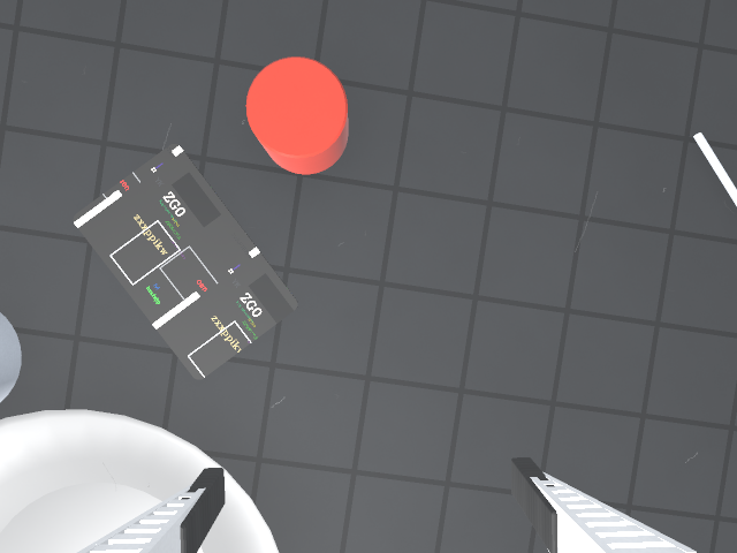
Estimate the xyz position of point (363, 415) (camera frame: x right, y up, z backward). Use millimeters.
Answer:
(-2, -60, -181)

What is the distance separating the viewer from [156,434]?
0.514 ft

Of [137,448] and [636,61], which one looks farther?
[636,61]

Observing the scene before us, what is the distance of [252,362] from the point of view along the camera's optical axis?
0.585ft

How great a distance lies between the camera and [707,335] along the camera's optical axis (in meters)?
0.186

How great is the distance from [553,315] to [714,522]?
119mm

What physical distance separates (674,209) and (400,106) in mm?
128

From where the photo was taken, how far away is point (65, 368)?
175 millimetres

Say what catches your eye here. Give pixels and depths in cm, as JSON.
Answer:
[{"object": "cylinder", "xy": [298, 114], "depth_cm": 15.0}, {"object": "card", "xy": [185, 262], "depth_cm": 17.6}]

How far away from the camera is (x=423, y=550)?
0.599 ft

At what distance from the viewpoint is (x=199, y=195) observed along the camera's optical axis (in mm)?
175

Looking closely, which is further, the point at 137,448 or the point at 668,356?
the point at 668,356

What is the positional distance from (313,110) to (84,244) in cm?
11.2

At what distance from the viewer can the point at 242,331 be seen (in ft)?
0.581

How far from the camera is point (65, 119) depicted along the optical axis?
0.174 metres

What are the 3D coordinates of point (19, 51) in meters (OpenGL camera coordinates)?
(-0.143, 0.092, -0.172)

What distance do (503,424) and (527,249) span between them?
0.252 ft
